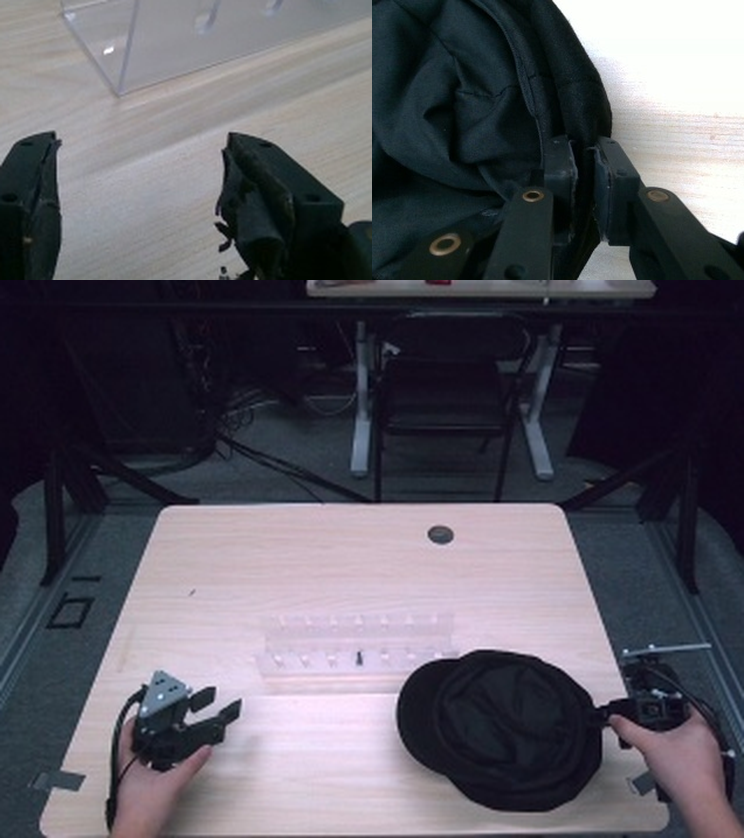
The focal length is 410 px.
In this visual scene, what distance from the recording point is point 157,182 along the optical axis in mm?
165

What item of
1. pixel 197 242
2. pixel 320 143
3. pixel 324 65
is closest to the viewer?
pixel 197 242

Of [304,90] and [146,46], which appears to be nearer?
[146,46]

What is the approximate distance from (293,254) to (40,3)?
0.19 m

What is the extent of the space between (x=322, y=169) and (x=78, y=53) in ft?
0.40

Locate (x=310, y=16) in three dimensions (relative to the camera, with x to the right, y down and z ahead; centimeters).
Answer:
(6.2, -6.4, 22.8)

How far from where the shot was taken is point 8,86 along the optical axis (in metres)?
0.17

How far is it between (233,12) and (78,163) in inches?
3.69

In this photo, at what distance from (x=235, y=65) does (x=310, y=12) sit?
1.84 inches

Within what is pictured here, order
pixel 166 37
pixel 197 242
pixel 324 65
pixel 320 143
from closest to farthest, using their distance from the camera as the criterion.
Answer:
pixel 197 242 < pixel 166 37 < pixel 320 143 < pixel 324 65

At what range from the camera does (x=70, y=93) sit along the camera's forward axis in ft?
0.59

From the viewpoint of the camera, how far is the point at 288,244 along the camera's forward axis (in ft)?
0.26

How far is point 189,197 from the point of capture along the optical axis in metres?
0.17

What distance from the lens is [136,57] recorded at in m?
0.17

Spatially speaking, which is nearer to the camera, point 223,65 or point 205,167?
point 205,167

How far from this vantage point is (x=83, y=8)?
21.4 centimetres

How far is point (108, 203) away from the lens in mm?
154

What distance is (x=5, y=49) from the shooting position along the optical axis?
7.25 inches

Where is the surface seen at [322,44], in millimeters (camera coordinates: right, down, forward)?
(73, -53, 246)

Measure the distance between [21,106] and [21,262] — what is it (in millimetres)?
114

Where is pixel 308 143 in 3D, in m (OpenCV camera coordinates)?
(0.054, 0.001, 0.198)

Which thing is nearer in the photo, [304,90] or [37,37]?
[37,37]

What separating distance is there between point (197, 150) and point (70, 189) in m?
0.06
